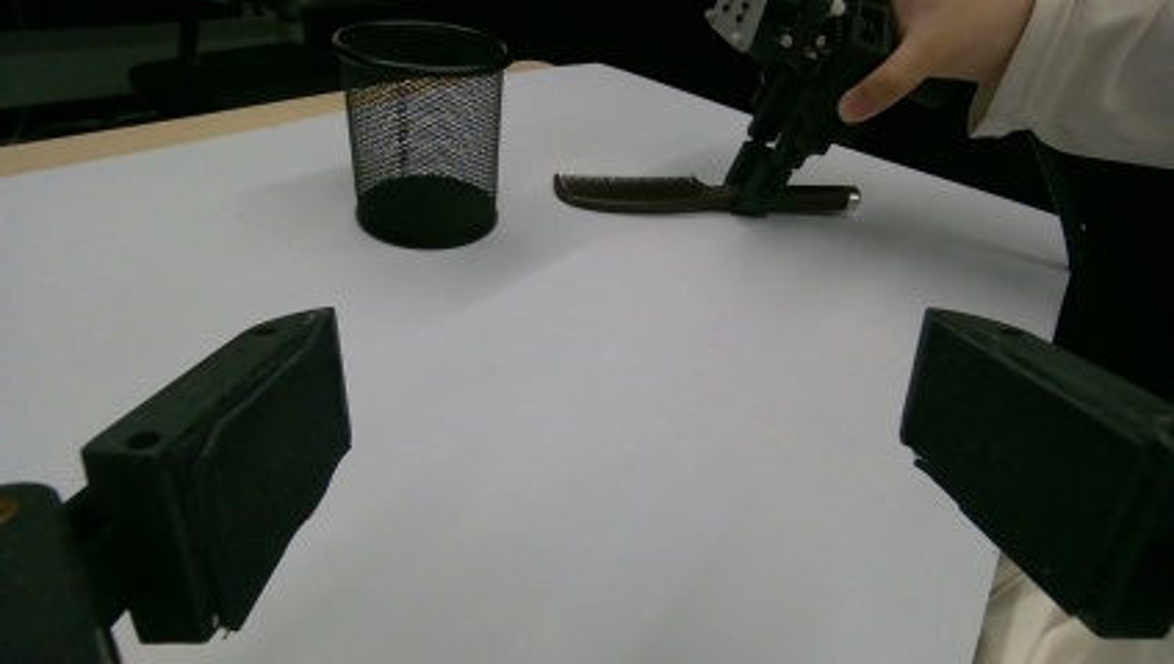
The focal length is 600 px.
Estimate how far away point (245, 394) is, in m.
0.069
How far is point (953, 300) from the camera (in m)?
0.372
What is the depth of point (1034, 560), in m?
0.075
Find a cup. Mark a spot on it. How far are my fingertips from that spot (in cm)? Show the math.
Where the fingertips would meet: at (639, 342), depth: about 11.2 cm
Cup: at (425, 161), depth: about 30.5 cm
Ahead = object depth - fingertip depth = 30.5 - 11.2 = 19.3 cm
Right of the fingertips: about -9.2 cm
Down from the fingertips: about -8.8 cm
Straight-line distance = sqrt(ahead^2 + right^2 + down^2) = sqrt(19.3^2 + (-9.2)^2 + (-8.8)^2) = 23.1 cm
